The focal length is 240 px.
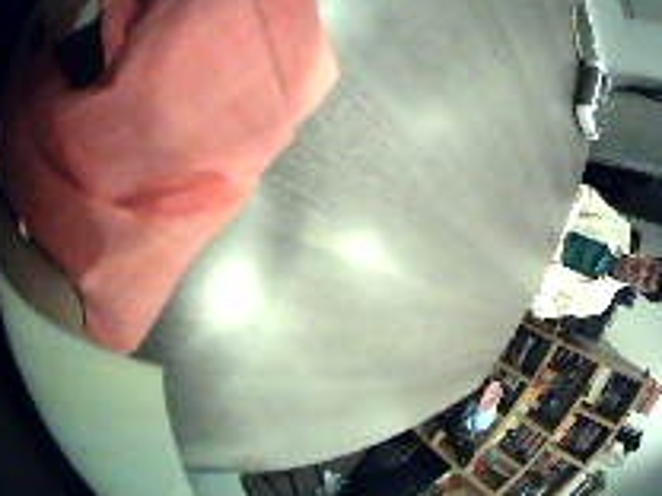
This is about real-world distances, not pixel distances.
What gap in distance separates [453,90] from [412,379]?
0.35m

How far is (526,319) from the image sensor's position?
4.820 ft

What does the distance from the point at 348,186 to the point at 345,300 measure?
91mm

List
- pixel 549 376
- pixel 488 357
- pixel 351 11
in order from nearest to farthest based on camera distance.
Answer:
1. pixel 351 11
2. pixel 488 357
3. pixel 549 376

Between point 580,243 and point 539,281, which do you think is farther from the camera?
point 580,243

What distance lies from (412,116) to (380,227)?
0.09 metres

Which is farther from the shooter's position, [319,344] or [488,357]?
[488,357]

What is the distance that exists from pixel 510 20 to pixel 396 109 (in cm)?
20.6

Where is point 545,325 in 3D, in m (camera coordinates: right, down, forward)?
(1.569, 0.709, 1.336)

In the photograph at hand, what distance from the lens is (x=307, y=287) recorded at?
176 mm

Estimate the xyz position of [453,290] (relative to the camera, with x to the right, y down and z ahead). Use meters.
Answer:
(0.140, 0.056, 0.258)

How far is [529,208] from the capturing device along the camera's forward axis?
10.97 inches

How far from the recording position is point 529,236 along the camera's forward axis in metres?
0.31

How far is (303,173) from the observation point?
0.469ft

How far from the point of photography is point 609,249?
53.4cm

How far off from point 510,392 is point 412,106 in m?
2.43

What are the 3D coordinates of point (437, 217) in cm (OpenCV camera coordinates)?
(9.5, -2.6, 20.1)

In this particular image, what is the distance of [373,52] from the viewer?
121 millimetres

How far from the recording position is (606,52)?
0.49 metres

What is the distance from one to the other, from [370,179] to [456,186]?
9.5 centimetres

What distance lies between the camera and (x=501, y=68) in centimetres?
15.7

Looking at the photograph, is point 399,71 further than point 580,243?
No

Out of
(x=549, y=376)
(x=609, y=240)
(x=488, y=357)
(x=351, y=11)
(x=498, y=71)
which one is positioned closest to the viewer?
(x=351, y=11)
